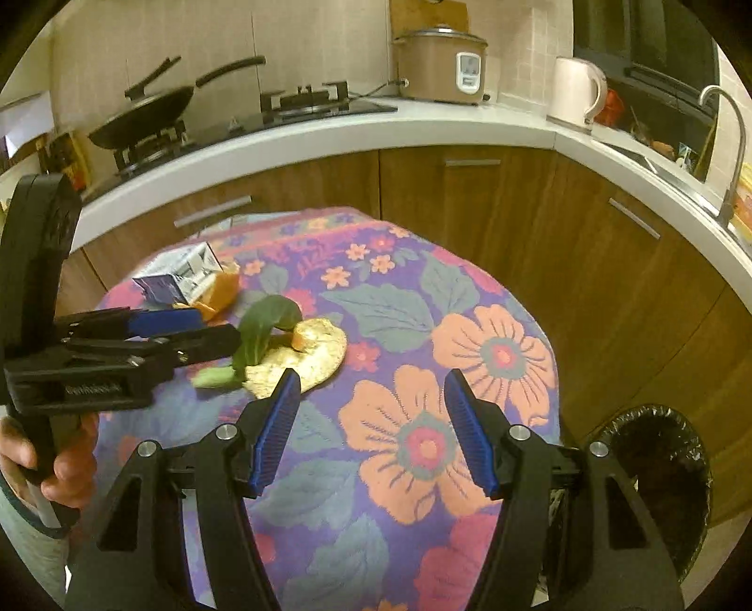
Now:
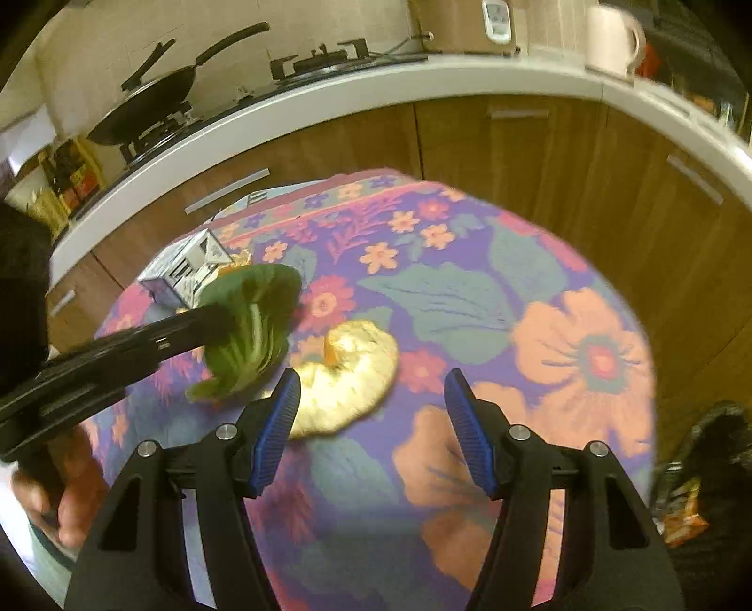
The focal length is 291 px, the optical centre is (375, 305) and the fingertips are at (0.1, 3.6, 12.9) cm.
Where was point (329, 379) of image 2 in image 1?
[294, 359]
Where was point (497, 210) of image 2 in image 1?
[433, 246]
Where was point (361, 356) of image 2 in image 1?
[320, 344]
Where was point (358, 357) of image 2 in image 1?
[317, 345]
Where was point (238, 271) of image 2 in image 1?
[230, 278]
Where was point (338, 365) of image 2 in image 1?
[302, 350]
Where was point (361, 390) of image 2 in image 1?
[319, 368]
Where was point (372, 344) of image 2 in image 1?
[328, 336]
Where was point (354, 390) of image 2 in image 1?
[313, 368]
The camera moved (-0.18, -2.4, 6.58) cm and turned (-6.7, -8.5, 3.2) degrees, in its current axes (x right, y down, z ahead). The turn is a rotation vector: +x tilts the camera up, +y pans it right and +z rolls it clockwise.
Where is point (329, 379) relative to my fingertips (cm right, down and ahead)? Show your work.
In image 1: (294, 359)
Lens distortion: small
With the camera's turn undone = (294, 359) rotated by (6.7, 8.5, -3.2) degrees = (342, 326)
Shift in y = 326 - 379 = -53 px
Pixels from centre = 326 - 305 = 21 px
Depth = (focal length * move down - pixels from centre * move ahead) / shift = (291 * (-2.4) - 21 * 6.58) / (-53) = (-698.4 - 138.18) / (-53) = -836.58 / (-53) = 15.8 cm
Right of the camera = (x - centre x) * depth / focal length = (329 - 375) * 15.8 / 291 = -2.5 cm
Down from the camera = (y - centre y) * depth / focal length = (379 - 305) * 15.8 / 291 = 4.0 cm
Offset = (right, down, depth) - fingertips = (-2.5, 4.0, 15.8) - (0.1, 3.6, 12.9) = (-2.6, 0.4, 2.9) cm
Between the fingers? no
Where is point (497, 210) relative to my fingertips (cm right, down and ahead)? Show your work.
In image 1: (433, 246)
Lens distortion: too large to triangulate
Depth ~ 22.9 cm
Right of the camera ~ 10.8 cm
Down from the camera ~ -8.3 cm
Offset = (right, down, depth) - fingertips = (10.8, -8.3, 22.9) - (0.1, 3.6, 12.9) = (10.7, -11.9, 10.0) cm
Between the fingers? no
